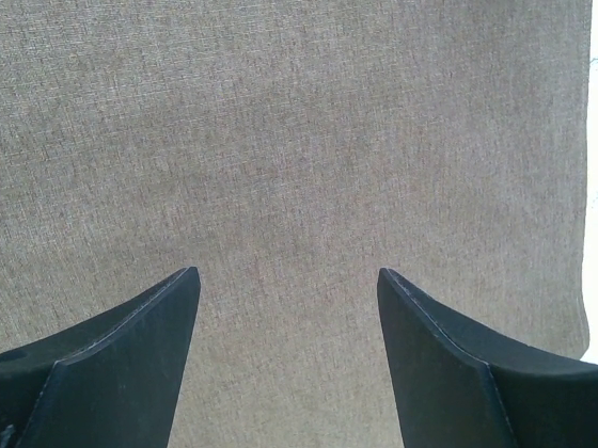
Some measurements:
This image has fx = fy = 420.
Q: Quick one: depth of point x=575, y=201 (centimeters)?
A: About 36.3 cm from the camera.
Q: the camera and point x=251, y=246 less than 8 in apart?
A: no
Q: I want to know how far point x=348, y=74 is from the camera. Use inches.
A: 10.4 in from the camera.
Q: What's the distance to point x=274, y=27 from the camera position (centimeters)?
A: 24.3 cm, roughly.
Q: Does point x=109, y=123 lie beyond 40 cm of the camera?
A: no
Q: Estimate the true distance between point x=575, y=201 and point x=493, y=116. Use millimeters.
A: About 125 mm.
